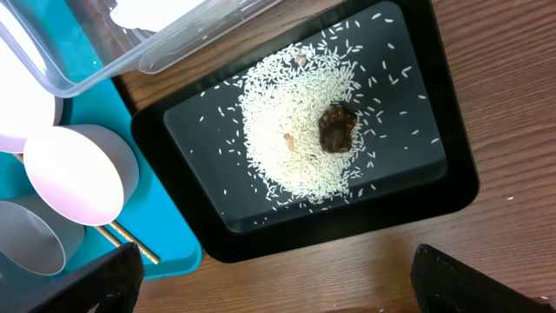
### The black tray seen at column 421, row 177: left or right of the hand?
right

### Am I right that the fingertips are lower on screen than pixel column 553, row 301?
no

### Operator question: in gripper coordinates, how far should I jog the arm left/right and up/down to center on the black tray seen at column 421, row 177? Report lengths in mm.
right 138, then down 59

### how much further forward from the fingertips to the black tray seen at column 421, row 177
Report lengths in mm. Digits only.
163

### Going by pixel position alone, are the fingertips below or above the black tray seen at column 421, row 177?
below

